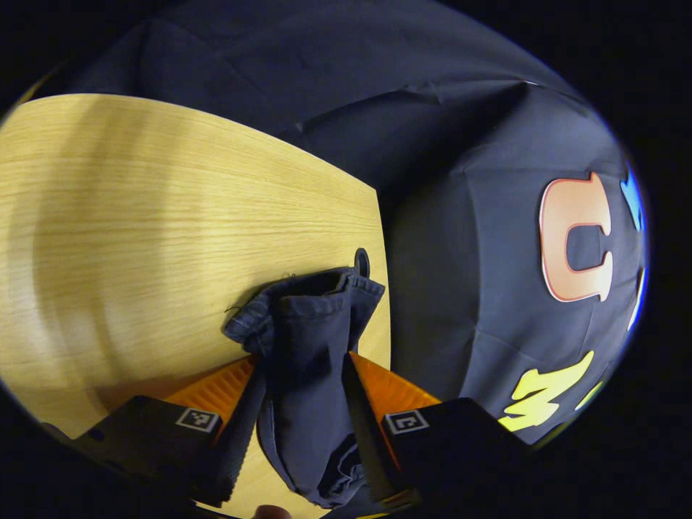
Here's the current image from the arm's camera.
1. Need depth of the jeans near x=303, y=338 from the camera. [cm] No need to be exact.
13 cm
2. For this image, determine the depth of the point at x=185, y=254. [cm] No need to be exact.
10 cm
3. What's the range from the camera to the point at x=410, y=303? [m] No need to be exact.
0.47 m
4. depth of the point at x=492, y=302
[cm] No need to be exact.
38 cm
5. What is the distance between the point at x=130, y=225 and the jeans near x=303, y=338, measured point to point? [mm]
124 mm
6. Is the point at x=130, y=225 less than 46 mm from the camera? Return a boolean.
false
